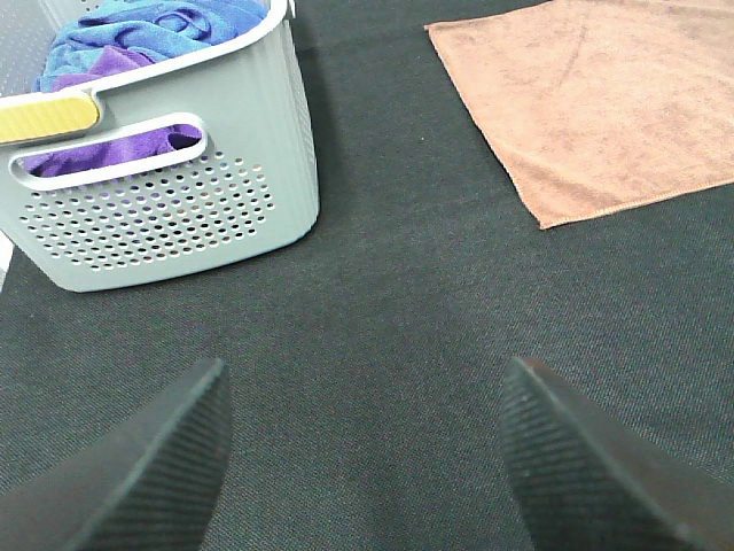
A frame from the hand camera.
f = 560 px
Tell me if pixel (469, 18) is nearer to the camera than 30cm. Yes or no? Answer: No.
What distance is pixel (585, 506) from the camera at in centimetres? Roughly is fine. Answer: Roughly 8cm.
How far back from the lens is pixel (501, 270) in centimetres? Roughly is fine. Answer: Roughly 44cm.
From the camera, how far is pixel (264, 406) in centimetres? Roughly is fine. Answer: Roughly 39cm.
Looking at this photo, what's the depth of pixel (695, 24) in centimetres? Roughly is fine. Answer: Roughly 62cm.
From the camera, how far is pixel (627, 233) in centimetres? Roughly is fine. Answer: Roughly 45cm.
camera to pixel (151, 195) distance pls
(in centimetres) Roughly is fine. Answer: Roughly 40cm.
